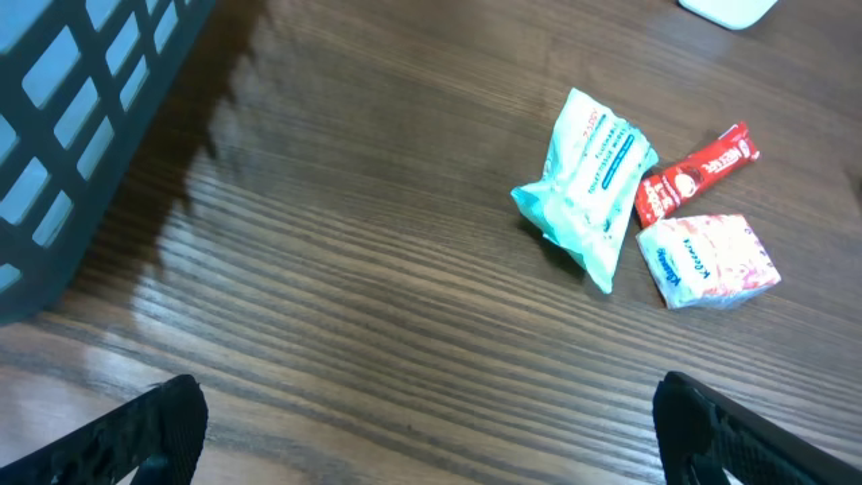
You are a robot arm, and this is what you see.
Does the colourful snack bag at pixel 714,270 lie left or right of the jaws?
right
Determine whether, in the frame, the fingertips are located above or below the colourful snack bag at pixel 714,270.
below
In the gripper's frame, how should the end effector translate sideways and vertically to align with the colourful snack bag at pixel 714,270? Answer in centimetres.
17.3 to the right, 5.9 down
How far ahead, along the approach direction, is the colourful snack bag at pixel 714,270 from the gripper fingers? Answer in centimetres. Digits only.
16.1
